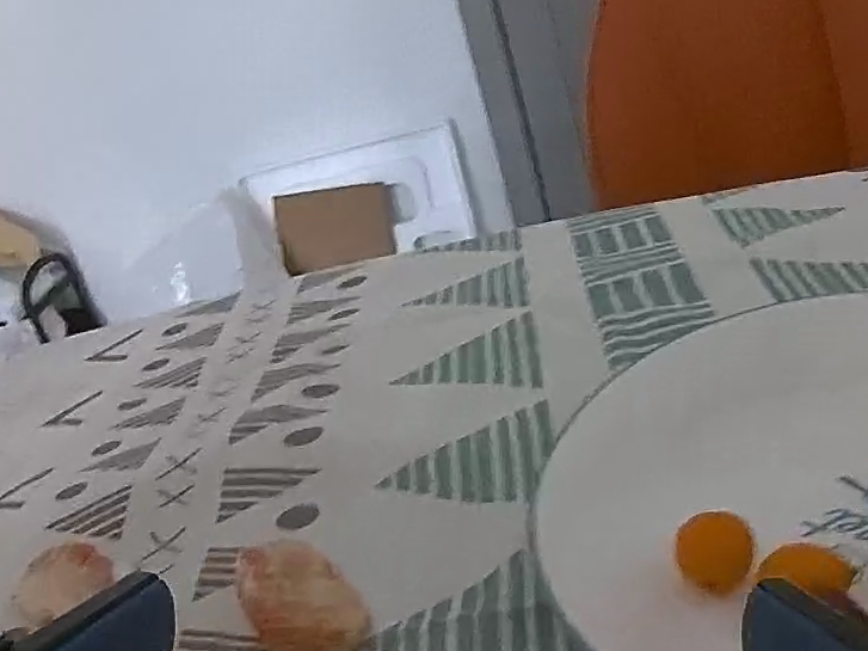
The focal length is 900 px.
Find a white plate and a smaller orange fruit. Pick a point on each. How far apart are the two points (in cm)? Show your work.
White plate: pixel (782, 417), depth ≈ 30.8 cm
Smaller orange fruit: pixel (715, 541), depth ≈ 25.0 cm
Difference across the image ≈ 5.4 cm
Depth difference = 30.8 - 25.0 = 5.8 cm
Total distance = √(difference across the image² + depth difference²) = √(5.4² + 5.8²) = 7.9 cm
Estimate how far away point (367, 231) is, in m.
1.794
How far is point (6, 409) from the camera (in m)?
0.555
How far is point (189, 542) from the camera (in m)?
0.365
